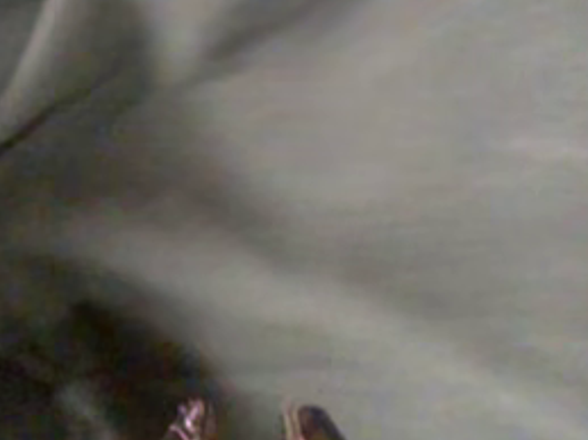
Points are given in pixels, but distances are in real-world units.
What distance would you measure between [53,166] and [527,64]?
0.505 feet

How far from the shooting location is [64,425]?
0.801 feet

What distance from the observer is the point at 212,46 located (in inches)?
8.52

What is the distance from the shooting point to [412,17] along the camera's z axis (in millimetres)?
185

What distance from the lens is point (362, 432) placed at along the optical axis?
0.687 feet

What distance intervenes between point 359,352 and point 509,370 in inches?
1.61

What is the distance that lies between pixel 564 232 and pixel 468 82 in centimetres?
4.2

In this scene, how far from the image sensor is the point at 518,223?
0.178 meters

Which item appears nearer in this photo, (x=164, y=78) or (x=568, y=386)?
(x=568, y=386)

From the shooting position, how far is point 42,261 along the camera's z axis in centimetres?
24.5

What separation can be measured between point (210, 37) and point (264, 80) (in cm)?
2.2

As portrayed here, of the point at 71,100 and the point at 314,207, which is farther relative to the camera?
the point at 71,100

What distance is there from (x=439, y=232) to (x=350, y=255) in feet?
0.087

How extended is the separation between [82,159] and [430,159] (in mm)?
117

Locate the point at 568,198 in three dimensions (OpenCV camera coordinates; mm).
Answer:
(63, -5, 171)

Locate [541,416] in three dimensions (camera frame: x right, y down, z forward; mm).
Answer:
(59, 47, 183)

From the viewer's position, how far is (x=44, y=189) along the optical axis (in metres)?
0.244

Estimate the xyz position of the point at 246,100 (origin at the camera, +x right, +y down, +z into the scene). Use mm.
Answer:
(-14, -35, 215)

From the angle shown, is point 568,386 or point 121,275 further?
point 121,275

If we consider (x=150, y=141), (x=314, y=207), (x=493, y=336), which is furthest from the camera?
(x=150, y=141)

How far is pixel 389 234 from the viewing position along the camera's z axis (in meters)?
0.198

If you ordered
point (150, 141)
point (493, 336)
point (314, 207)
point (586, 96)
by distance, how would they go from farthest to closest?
point (150, 141), point (314, 207), point (493, 336), point (586, 96)

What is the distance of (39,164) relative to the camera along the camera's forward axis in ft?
0.801
